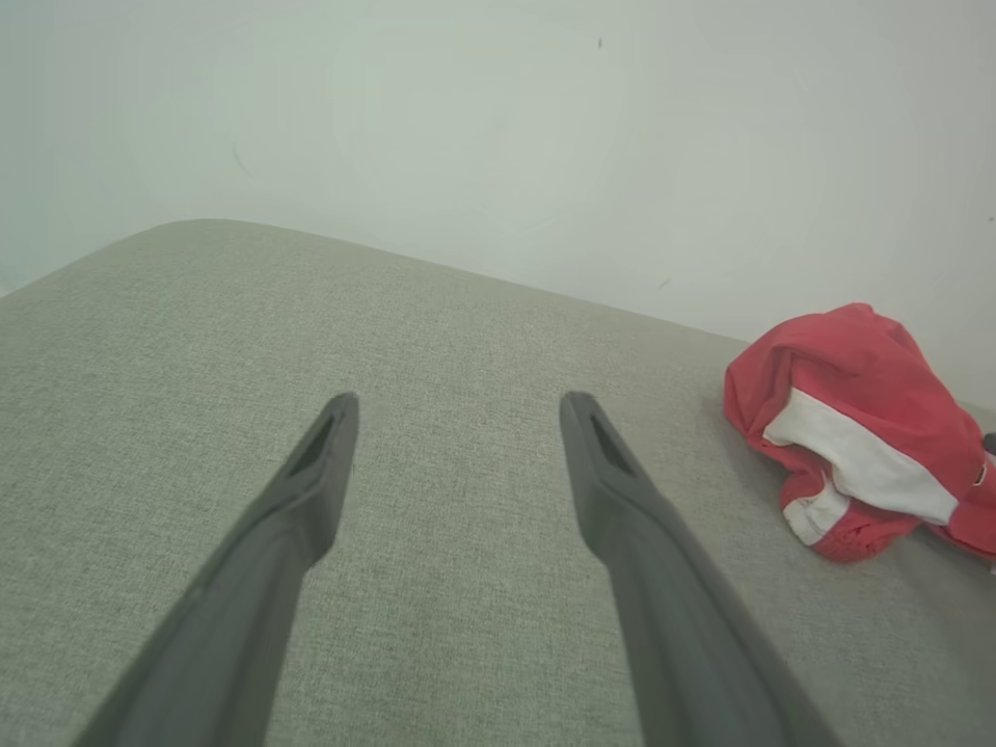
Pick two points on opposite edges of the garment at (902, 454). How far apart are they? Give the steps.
True span: about 11.0 cm
Opposite edges: (786, 521), (970, 416)
Span in the image = sqrt((970 - 786)^2 + (521 - 416)^2) = 212 px
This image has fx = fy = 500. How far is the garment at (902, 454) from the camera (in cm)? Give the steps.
Depth = focal length * true span / span in the image = 500 * 11.0 / 212 = 25.9 cm
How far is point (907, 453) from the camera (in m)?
0.25
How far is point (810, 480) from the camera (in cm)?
28.2
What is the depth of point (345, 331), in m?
0.35
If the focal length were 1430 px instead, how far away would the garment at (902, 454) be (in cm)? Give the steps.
Depth = focal length * true span / span in the image = 1430 * 11.0 / 212 = 74.2 cm
